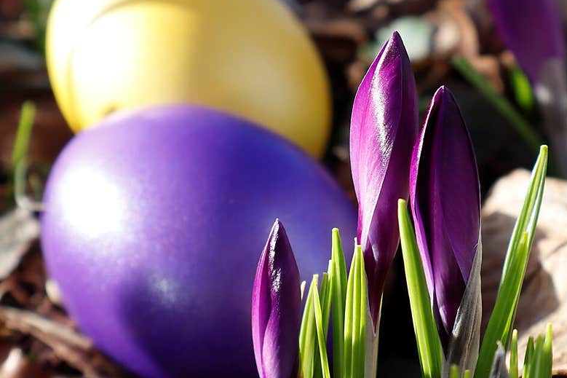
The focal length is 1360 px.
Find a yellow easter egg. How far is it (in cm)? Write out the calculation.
Pixel: (183, 45)
Edge pixels: (49, 15), (327, 80)
Span in the image = √((327 − 49)² + (80 − 15)²) = 285 px
Actual span ≈ 5.8 cm
Depth = focal length × actual span / span in the image = 1360 × 5.8 / 285 = 27.7 cm
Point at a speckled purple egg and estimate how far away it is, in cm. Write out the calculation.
Pixel: (181, 239)
Edge pixels: (121, 363), (242, 120)
Span in the image = √((242 − 121)² + (363 − 120)²) = 271 px
Actual span ≈ 4.7 cm
Depth = focal length × actual span / span in the image = 1360 × 4.7 / 271 = 23.6 cm
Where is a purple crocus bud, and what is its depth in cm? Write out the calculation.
Pixel: (381, 159)
Edge pixels: (373, 327), (394, 31)
Span in the image = √((394 − 373)² + (327 − 31)²) = 297 px
Actual span ≈ 4.0 cm
Depth = focal length × actual span / span in the image = 1360 × 4.0 / 297 = 18.3 cm
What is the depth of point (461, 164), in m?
0.178
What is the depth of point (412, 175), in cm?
18.1
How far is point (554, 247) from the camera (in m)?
0.230
